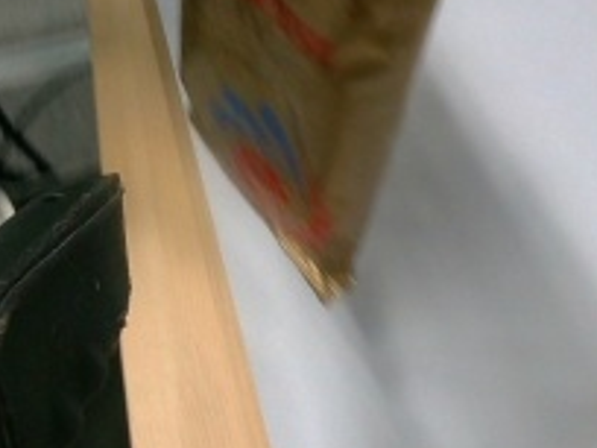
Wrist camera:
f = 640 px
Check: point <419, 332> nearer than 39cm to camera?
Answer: yes
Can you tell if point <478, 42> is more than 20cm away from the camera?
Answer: yes
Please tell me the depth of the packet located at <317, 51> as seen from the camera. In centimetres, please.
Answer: It's roughly 14.8cm from the lens.
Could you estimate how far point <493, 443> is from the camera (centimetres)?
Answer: 24.3cm, roughly.
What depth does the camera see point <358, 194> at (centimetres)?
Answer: Point <358, 194> sits about 18.5cm away.
